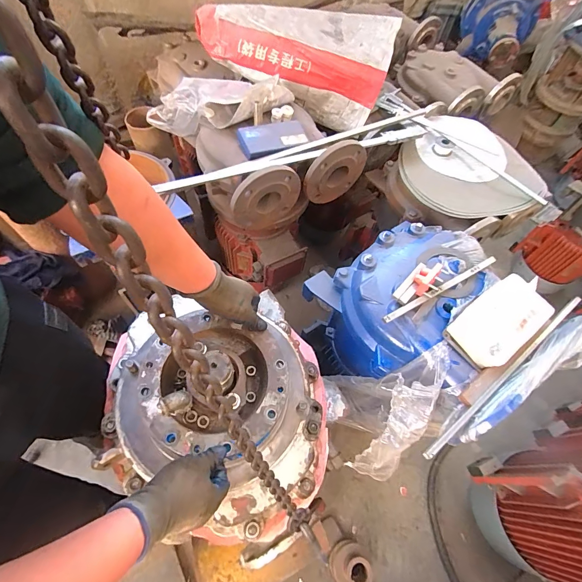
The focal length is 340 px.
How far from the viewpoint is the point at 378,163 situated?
1.04 metres

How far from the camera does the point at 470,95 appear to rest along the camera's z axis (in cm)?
106.9

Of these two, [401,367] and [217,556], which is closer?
[401,367]

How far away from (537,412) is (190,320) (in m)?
1.40

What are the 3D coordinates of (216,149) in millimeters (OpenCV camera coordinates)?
(-185, -351, 835)

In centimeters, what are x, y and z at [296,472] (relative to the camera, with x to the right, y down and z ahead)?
(1.0, 31.8, 58.9)

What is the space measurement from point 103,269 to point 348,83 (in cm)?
97.0

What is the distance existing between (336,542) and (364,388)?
1.954ft

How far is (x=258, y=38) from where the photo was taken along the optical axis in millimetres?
861

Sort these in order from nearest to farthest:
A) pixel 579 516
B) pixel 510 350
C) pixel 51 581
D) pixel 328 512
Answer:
pixel 51 581 < pixel 510 350 < pixel 579 516 < pixel 328 512

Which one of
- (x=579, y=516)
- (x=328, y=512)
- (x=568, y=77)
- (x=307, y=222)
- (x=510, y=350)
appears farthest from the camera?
(x=568, y=77)

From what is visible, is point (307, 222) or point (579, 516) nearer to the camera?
point (579, 516)

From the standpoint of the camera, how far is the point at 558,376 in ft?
4.66

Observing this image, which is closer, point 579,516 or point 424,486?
point 579,516

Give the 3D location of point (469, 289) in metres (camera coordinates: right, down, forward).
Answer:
(0.356, -0.003, 0.670)

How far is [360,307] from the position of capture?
0.68 metres

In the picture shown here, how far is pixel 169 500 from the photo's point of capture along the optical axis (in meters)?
0.39

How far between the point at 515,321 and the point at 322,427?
42.2 centimetres

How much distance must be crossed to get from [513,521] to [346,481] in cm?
48.0

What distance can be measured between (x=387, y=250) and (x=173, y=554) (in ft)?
3.56

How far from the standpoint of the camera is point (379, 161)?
1029mm

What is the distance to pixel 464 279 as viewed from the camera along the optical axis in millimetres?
671

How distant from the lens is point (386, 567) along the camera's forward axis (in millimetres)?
1054
